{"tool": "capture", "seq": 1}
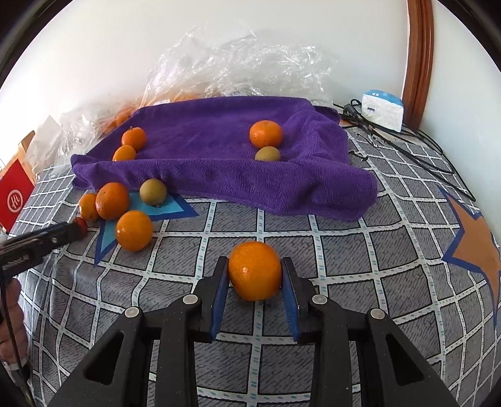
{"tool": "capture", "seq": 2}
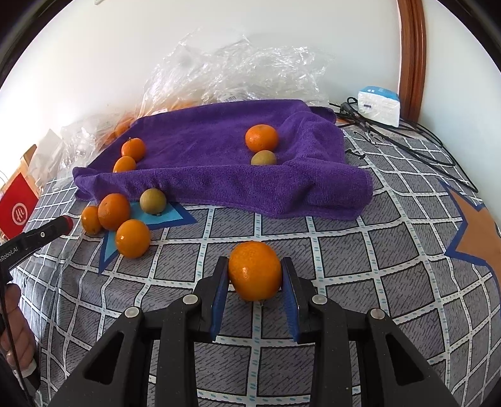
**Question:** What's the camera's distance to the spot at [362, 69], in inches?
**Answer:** 13.9 inches

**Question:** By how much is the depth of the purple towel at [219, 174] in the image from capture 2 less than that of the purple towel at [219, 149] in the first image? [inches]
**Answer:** 2.8 inches

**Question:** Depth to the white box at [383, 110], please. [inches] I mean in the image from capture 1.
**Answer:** 11.0 inches

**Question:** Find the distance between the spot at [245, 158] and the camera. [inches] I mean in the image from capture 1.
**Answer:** 8.4 inches

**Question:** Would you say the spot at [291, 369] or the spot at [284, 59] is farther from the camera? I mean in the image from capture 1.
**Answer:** The spot at [284, 59]

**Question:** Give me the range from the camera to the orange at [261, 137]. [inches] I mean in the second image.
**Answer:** 8.4 inches

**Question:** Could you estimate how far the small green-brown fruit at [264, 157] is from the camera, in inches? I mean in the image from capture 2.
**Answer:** 7.3 inches

